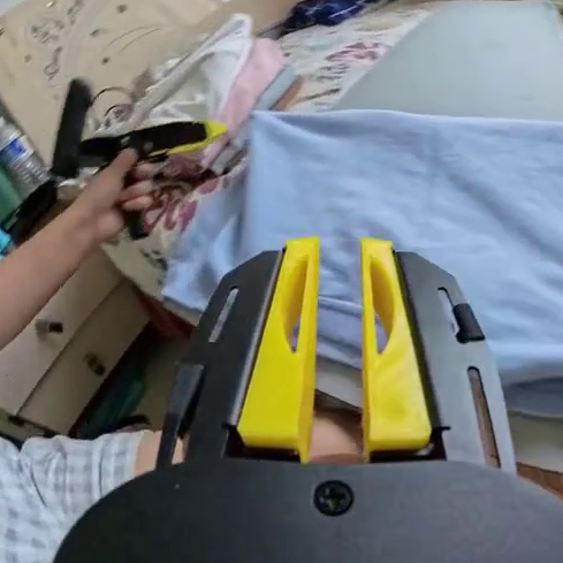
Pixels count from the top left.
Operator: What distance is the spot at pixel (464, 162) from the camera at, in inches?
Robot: 13.0 inches
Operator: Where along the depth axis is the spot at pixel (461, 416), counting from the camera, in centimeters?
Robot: 5.9 centimeters
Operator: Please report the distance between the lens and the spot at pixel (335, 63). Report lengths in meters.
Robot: 0.775 meters
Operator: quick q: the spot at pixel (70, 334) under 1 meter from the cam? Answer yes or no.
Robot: yes
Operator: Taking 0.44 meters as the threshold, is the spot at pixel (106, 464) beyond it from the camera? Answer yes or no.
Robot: no
